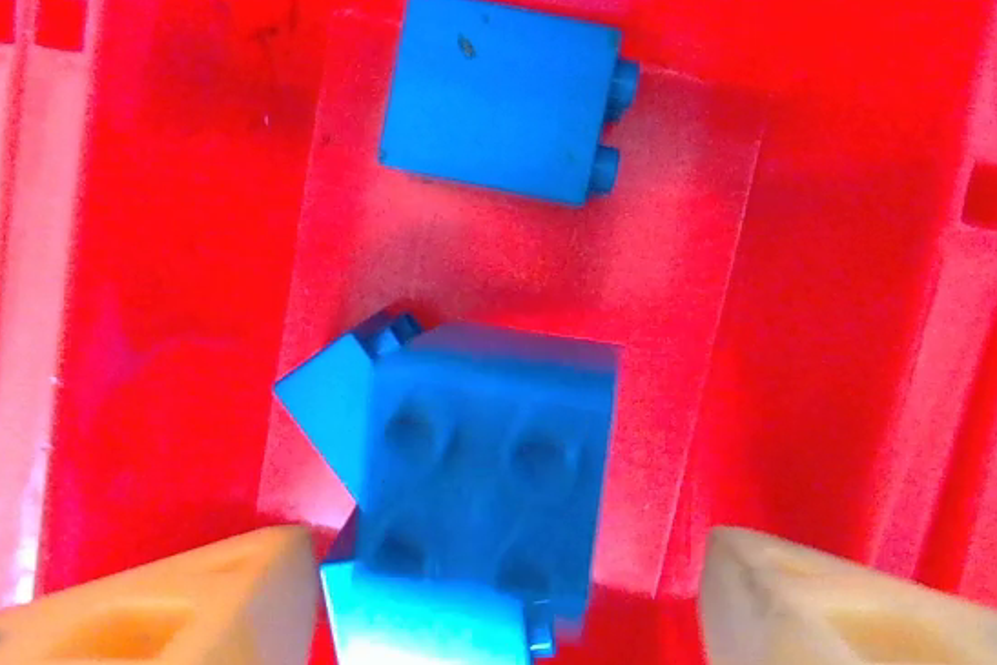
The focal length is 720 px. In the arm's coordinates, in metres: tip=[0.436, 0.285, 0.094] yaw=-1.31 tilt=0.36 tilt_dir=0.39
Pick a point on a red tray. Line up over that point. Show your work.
Red tray: pixel (832, 261)
Spot straight below the gripper: (508, 563)
Offset right in the picture ≈ 0.050 m
Offset up in the picture ≈ 0.039 m
Picture right, in the arm's axes = (cos(yaw), sin(yaw)) = (cos(-1.31), sin(-1.31)) = (0.258, -0.966)
Picture up, in the arm's axes = (-sin(yaw), cos(yaw)) = (0.966, 0.258)
Move = offset right × picture right + offset up × picture up = 0.050 × (0.258, -0.966) + 0.039 × (0.966, 0.258) = (0.051, -0.038) m
Goal = tip + move = (0.436, 0.285) + (0.051, -0.038) = (0.487, 0.247) m
Length of the move = √(0.051² + (-0.038)²) = 0.064 m
Lined up already (within 0.02 m)? 0.064 ≥ 0.02, so no
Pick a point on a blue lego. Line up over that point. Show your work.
Blue lego: pixel (503, 99)
Spot straight below the gripper: (508, 563)
Offset right in the picture ≈ -0.003 m
Offset up in the picture ≈ 0.067 m
Picture right, in the arm's axes = (cos(yaw), sin(yaw)) = (cos(-1.31), sin(-1.31)) = (0.258, -0.966)
Picture up, in the arm's axes = (-sin(yaw), cos(yaw)) = (0.966, 0.258)
Move = offset right × picture right + offset up × picture up = -0.003 × (0.258, -0.966) + 0.067 × (0.966, 0.258) = (0.064, 0.020) m
Goal = tip + move = (0.436, 0.285) + (0.064, 0.020) = (0.500, 0.305) m
Length of the move = √(0.064² + 0.020²) = 0.067 m
Lined up already (within 0.02 m)? 0.067 ≥ 0.02, so no
